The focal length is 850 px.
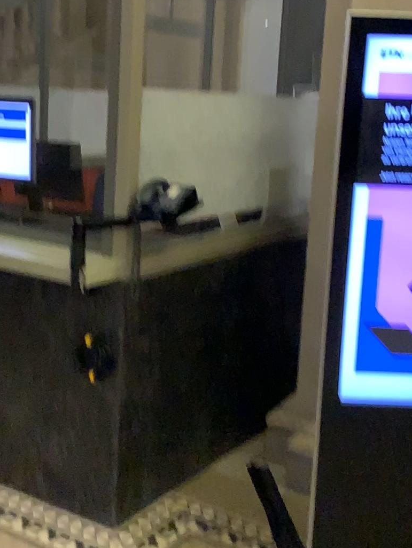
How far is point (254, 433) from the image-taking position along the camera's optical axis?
3.95 meters

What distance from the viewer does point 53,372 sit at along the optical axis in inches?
125

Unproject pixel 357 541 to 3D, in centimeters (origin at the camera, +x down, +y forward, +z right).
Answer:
(82, 273, 47)

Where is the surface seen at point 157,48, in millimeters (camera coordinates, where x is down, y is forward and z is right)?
(-1010, 3749, -216)

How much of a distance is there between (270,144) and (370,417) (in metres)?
1.64

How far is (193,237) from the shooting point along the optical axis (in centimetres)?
324

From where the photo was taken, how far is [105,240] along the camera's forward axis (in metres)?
2.87

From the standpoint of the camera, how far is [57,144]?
15.4ft

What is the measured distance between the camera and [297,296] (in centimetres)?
373

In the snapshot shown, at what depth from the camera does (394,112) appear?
251 cm

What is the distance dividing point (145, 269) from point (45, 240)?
1.23 feet

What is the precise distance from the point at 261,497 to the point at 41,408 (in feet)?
2.91

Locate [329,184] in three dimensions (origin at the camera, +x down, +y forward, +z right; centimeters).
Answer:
(-28, 263, 38)

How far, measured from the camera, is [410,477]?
8.86 feet

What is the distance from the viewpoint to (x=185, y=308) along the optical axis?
3.32 meters
